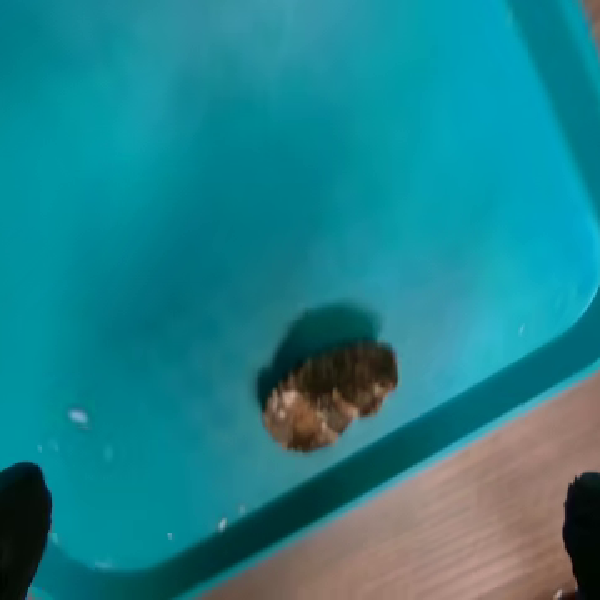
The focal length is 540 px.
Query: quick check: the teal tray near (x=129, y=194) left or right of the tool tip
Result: Left
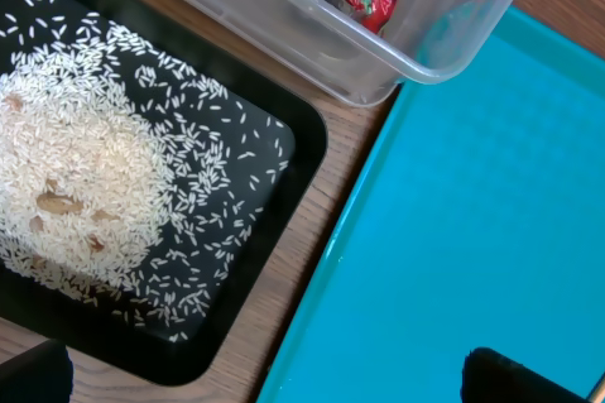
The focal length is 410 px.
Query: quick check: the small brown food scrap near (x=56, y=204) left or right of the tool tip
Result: Left
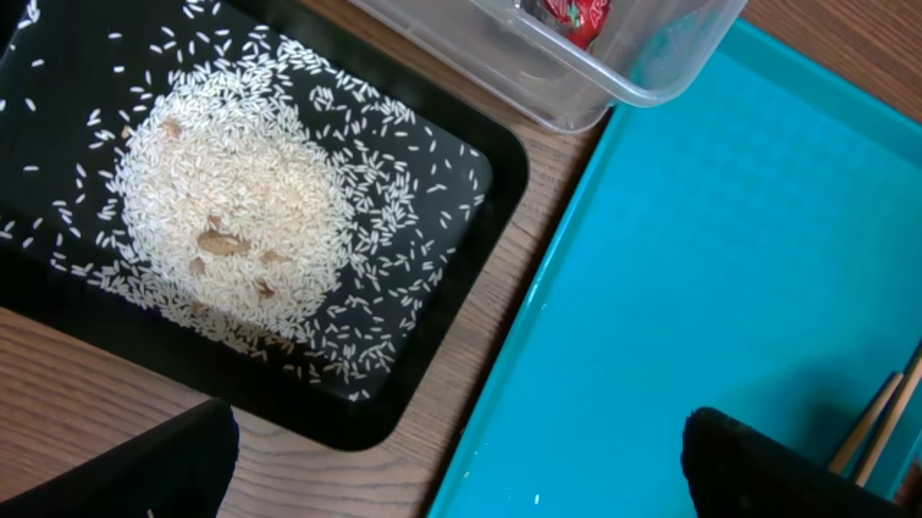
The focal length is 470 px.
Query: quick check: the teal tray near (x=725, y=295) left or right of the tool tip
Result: Right
